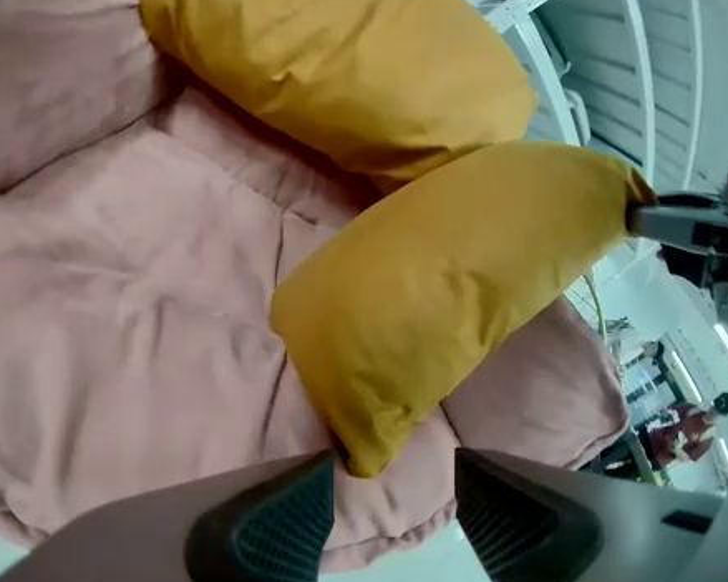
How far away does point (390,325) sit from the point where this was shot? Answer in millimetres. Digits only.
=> 147
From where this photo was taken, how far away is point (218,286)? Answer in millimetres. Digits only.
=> 208
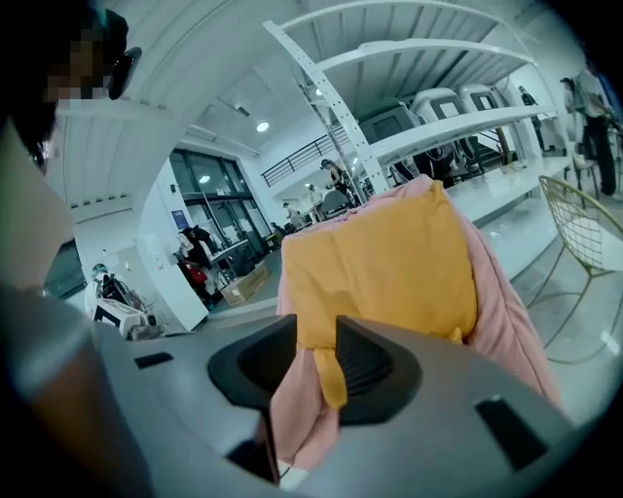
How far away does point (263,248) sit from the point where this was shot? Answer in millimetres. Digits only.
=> 4995
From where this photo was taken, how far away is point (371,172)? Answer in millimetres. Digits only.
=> 442
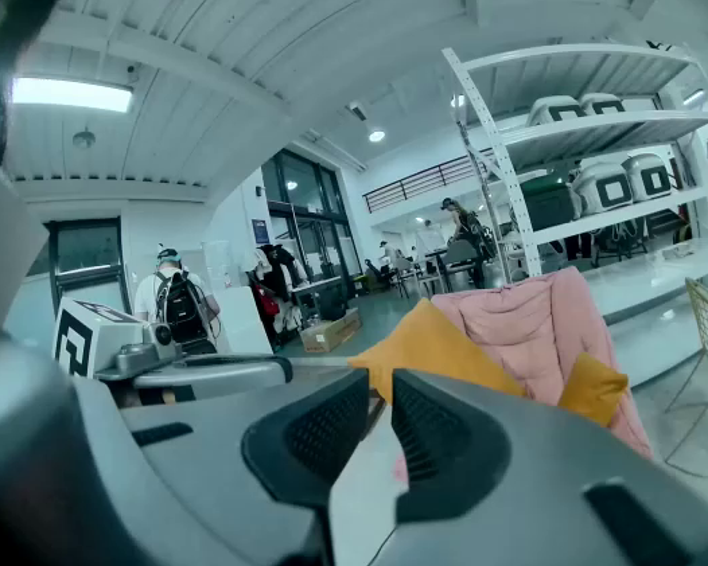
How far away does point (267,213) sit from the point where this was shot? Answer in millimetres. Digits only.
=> 3506
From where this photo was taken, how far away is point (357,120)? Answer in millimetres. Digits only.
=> 4246
